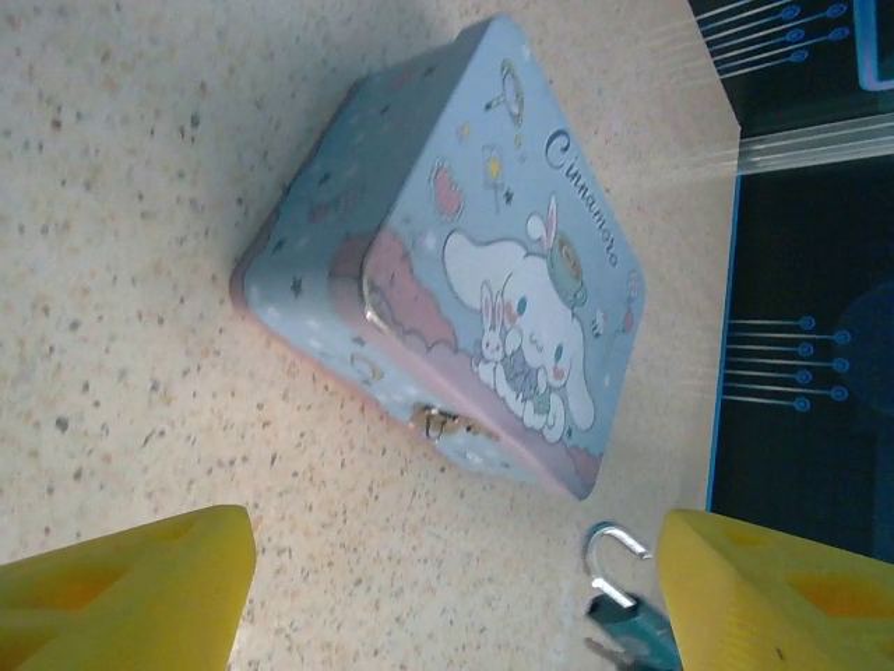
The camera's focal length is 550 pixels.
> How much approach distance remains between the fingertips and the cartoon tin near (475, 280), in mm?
104 mm.
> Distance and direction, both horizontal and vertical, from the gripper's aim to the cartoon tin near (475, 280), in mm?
Right by 6 mm, then up by 6 mm.
